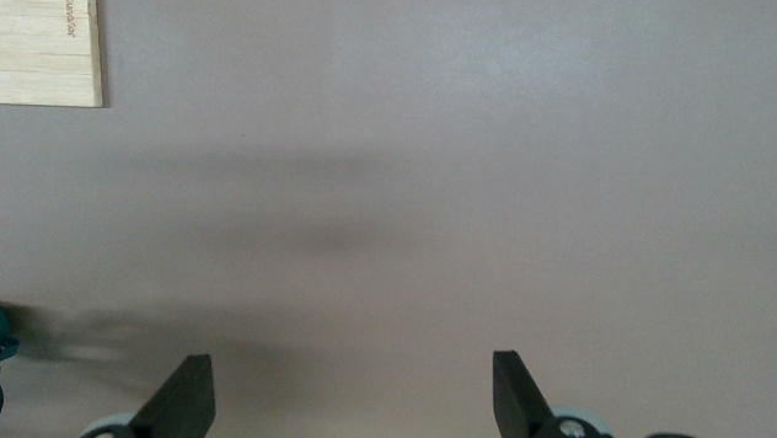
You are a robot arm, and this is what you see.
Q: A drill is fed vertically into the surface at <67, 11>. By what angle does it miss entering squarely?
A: 1°
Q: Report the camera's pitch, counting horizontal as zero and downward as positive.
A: 75°
